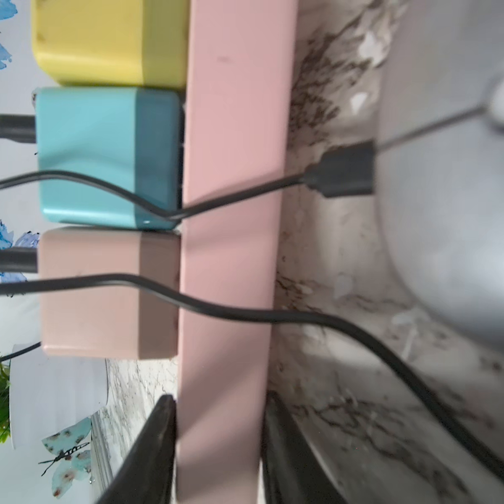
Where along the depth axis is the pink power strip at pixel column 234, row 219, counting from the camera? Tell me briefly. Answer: About 7.6 cm.
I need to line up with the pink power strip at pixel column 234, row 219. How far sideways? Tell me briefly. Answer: Approximately 0.5 cm to the right.
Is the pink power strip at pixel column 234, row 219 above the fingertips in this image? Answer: Yes.
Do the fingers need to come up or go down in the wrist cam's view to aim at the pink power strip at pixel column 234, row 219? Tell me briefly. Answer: Direction: up.
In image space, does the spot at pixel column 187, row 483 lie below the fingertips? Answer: Yes.
